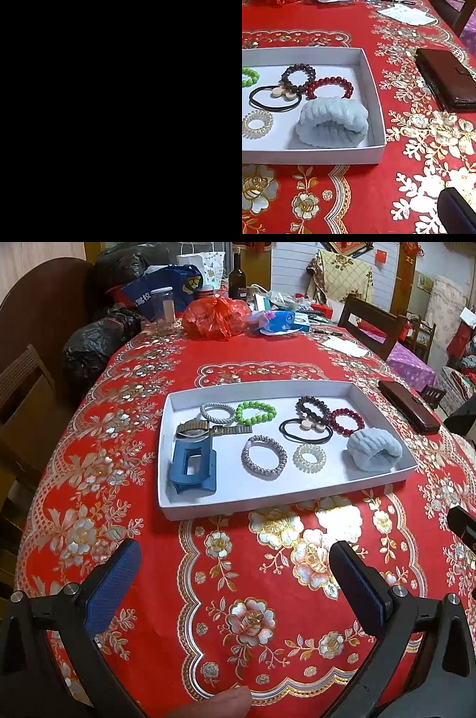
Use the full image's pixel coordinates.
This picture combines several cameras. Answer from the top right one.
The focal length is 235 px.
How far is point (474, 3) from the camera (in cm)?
56.6
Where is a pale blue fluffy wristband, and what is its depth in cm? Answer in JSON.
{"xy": [332, 122], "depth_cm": 25.9}
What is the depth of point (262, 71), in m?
0.378
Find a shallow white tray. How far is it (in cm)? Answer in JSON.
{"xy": [265, 154], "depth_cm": 23.7}
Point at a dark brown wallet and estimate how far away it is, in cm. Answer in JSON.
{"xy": [451, 80], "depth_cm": 35.6}
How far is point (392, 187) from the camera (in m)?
0.244
